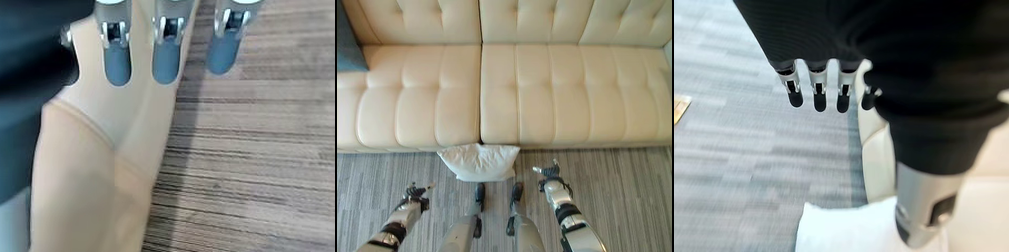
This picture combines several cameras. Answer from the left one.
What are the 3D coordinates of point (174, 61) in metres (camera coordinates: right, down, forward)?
(0.003, -0.031, 0.179)

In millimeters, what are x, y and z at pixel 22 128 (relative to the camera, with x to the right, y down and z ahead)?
(-26, 0, 62)

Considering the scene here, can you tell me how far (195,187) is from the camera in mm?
633

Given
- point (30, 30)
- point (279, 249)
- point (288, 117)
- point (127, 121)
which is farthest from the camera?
point (288, 117)

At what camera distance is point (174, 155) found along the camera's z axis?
669mm

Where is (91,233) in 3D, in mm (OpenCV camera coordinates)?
(-70, 102, 318)

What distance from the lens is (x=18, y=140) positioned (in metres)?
0.062

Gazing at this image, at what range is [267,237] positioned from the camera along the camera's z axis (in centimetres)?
57.7

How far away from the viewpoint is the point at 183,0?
13.9 centimetres

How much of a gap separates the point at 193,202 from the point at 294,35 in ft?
1.230

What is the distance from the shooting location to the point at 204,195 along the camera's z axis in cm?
62.3

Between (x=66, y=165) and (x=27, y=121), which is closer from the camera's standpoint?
(x=27, y=121)

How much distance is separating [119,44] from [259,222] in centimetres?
50.1

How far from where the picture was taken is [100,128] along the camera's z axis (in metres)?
0.337

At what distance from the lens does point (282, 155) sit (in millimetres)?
635

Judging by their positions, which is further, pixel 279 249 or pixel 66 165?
pixel 279 249

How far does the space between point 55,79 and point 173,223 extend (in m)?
0.575

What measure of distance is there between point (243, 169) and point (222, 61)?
48.4 centimetres

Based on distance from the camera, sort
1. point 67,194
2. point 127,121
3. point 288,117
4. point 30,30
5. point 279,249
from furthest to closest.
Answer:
point 288,117 > point 279,249 > point 127,121 > point 67,194 > point 30,30

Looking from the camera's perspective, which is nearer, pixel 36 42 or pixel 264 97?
pixel 36 42

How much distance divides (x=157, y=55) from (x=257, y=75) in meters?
0.571

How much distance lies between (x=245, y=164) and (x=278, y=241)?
133mm

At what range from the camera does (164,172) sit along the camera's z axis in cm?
65.7
